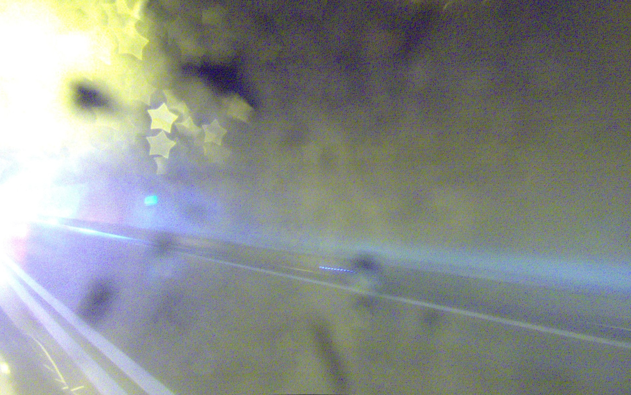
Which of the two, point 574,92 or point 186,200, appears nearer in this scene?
point 574,92

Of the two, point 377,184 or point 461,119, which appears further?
point 377,184

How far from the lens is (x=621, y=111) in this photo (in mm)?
4511

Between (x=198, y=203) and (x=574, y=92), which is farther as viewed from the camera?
(x=198, y=203)

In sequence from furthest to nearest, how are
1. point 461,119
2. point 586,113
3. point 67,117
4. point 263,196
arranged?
point 67,117 → point 263,196 → point 461,119 → point 586,113

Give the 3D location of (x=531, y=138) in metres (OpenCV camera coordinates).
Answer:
(3.51, -0.90, 5.20)

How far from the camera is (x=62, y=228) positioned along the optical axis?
18578 mm

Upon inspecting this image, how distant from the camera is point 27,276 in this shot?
6.73 m

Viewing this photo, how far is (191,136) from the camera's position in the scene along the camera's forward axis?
11.9 m

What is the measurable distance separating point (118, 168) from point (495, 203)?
58.4 ft

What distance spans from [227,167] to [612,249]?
9.38m

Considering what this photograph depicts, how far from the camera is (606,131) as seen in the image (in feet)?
15.2

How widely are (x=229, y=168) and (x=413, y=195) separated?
6.29m

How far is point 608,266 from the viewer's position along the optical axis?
4.51 m

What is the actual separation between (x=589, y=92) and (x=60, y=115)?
16869 millimetres

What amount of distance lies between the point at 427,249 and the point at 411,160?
67.3 inches

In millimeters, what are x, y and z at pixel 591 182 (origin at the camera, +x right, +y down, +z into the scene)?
(4060, -194, 4743)

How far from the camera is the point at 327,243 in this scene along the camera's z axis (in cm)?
777

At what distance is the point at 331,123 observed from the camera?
7712mm

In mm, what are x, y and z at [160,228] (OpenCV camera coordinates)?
(-6280, 1315, 13728)

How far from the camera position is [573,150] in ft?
16.0

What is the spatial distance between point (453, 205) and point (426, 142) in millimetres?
1289

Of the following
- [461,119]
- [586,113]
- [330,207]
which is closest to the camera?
[586,113]
